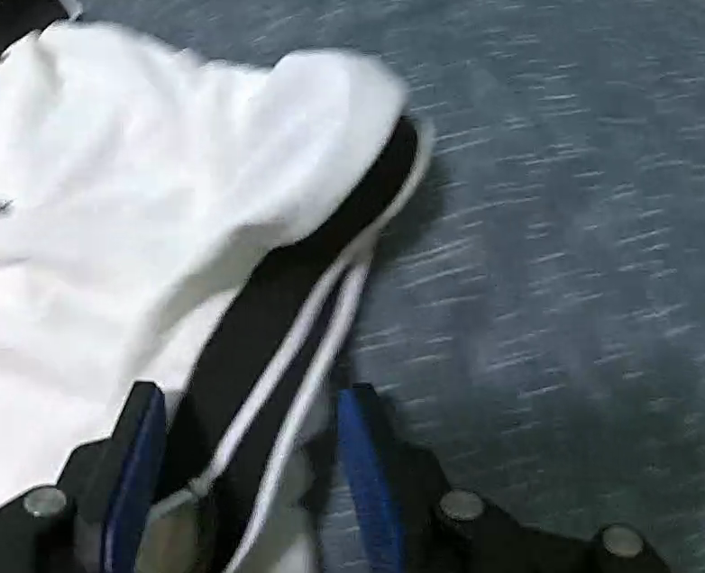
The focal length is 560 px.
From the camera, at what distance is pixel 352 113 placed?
14.6 centimetres

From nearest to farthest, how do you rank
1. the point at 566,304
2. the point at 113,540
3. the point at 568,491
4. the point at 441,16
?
the point at 113,540 < the point at 568,491 < the point at 566,304 < the point at 441,16

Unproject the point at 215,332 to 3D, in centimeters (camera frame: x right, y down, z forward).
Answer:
(-3.2, 1.1, 13.0)

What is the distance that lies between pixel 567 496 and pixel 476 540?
0.210ft

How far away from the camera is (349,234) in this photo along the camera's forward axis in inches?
5.73

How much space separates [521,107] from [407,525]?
0.518ft

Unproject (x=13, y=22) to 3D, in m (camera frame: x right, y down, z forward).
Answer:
(-0.165, -0.133, 0.218)

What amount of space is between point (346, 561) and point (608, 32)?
0.747ft

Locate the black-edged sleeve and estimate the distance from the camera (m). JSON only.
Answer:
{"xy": [297, 289], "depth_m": 0.138}

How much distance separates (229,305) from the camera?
0.441 feet

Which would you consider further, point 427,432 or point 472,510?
point 427,432

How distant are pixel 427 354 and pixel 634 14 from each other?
199 millimetres

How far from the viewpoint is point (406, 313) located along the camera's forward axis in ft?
0.493

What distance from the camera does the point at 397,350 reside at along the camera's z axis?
0.145 metres

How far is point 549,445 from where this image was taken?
0.132 m

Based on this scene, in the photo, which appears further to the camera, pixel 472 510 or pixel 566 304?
pixel 566 304

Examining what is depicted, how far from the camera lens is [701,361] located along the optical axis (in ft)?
0.453

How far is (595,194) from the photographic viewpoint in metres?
0.169
